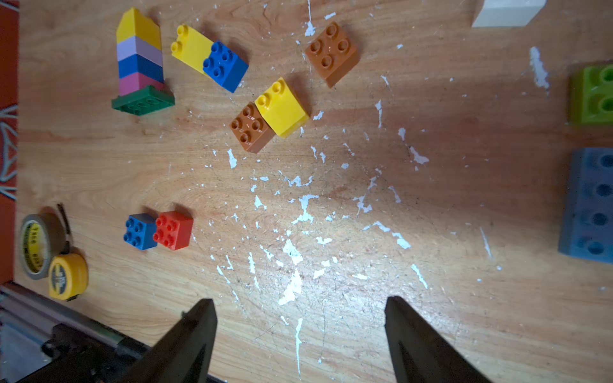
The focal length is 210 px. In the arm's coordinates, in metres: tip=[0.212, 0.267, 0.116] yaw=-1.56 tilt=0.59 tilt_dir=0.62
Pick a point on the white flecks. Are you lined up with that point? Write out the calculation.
White flecks: pixel (292, 281)
Spot straight below the gripper: (343, 249)
Error right in the image ≈ -0.049 m
Error up in the image ≈ -0.033 m
Image right, in the arm's axes = (cos(yaw), sin(yaw)) = (cos(-1.56), sin(-1.56)) = (0.011, -1.000)
Image up, in the arm's axes = (-sin(yaw), cos(yaw)) = (1.000, 0.011)
Move = error right × image right + error up × image up = -0.049 × (0.011, -1.000) + (-0.033) × (1.000, 0.011) = (-0.034, 0.049) m
Goal = tip + move = (0.212, 0.267) + (-0.034, 0.049) = (0.178, 0.316) m
Length of the move = √((-0.034)² + 0.049²) = 0.060 m
Lined up (within 0.02 m)? 0.060 ≥ 0.02, so no
